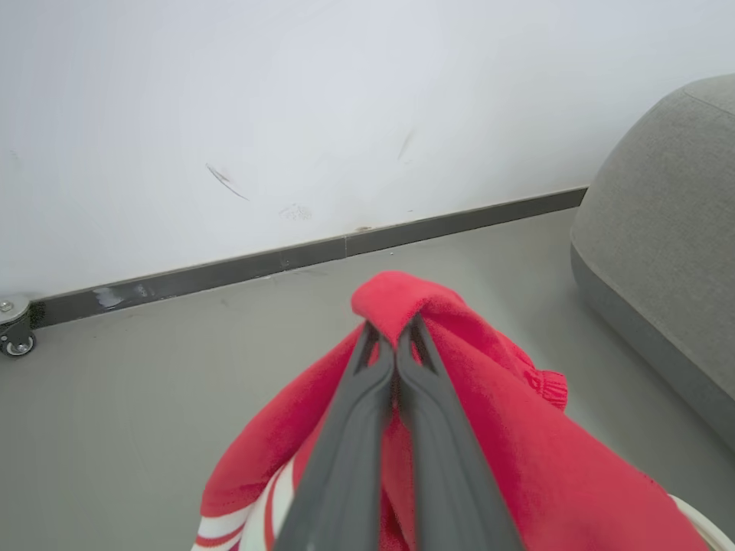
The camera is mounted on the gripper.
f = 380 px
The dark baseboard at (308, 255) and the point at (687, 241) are 53.1 cm apart.
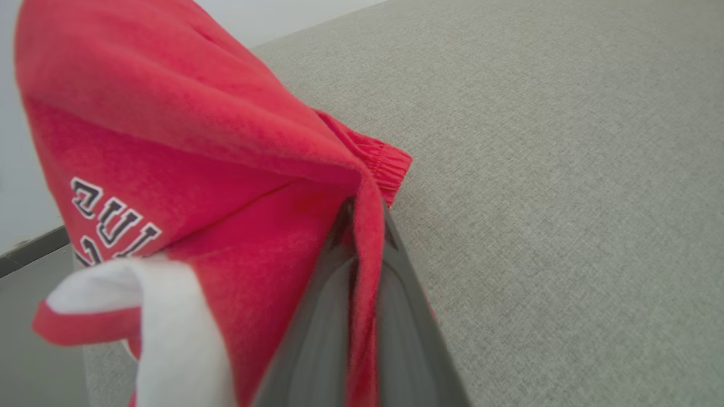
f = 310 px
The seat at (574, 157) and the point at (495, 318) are 13.8 cm apart.
